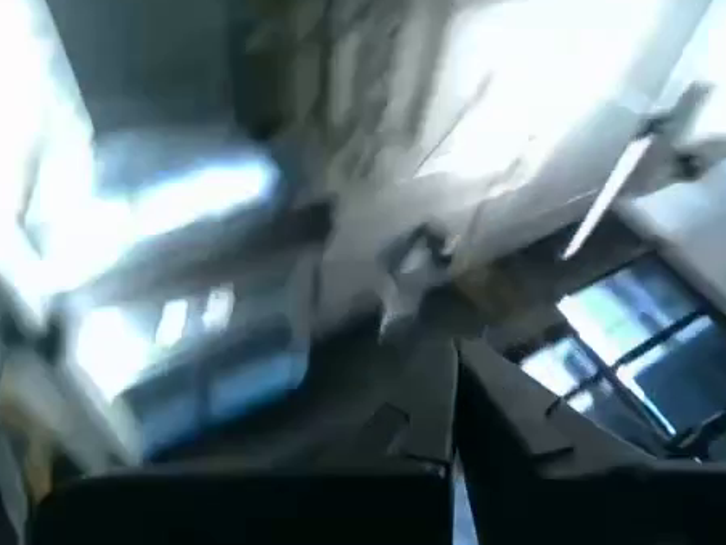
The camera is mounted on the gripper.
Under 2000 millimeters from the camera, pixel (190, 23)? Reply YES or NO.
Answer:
YES
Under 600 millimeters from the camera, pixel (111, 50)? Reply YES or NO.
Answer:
NO
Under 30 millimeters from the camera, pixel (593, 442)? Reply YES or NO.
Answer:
NO
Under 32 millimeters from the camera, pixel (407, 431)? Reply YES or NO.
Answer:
NO
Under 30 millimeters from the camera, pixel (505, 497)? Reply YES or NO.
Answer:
NO
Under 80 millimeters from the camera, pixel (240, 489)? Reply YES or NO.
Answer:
YES
